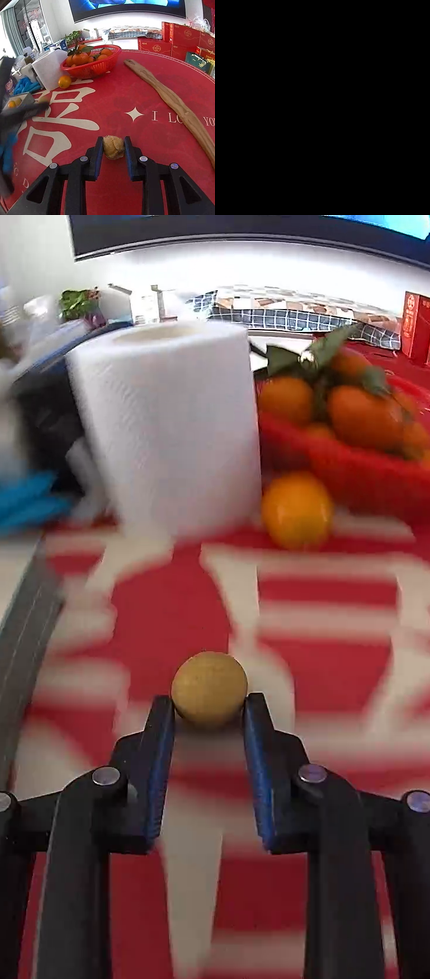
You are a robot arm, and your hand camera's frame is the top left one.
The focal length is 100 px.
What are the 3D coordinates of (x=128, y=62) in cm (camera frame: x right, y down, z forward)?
(5.7, -12.7, 26.1)

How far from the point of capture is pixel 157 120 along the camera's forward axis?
136 mm

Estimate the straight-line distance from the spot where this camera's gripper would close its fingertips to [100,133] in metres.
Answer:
0.026

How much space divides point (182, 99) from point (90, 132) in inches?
6.84

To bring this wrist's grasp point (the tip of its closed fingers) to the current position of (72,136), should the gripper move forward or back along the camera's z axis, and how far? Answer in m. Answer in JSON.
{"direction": "forward", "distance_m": 0.021}

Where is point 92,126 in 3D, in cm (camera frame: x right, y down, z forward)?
(-2.3, 2.9, 15.3)

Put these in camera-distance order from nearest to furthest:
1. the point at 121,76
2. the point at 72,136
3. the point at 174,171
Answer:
the point at 174,171
the point at 72,136
the point at 121,76

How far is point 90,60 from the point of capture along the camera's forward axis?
23.8 centimetres

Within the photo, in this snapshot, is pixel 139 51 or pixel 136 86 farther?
pixel 139 51

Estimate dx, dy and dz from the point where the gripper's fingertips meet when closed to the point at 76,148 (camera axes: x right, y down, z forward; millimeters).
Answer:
(-55, 14, 7)

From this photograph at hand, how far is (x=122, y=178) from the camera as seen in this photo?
3.76 inches

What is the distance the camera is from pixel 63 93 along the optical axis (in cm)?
23.5

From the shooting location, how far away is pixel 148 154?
10.8 cm

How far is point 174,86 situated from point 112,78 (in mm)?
141

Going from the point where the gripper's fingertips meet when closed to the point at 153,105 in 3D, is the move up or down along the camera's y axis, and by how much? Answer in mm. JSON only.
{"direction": "up", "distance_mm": 46}

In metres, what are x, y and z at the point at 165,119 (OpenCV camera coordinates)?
(0.086, 0.018, 0.134)

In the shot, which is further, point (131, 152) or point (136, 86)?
point (136, 86)

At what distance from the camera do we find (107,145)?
101 mm

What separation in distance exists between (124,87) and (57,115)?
0.480 feet

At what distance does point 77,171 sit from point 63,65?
0.268 metres

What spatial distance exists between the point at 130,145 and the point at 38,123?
197 mm

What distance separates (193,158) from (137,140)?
0.087m

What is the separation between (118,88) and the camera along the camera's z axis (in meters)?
0.202

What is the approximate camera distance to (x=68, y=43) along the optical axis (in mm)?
1531

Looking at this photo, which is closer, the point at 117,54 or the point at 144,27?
the point at 117,54

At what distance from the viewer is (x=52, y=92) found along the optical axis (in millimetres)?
254

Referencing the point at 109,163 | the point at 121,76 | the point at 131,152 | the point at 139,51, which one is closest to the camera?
the point at 131,152
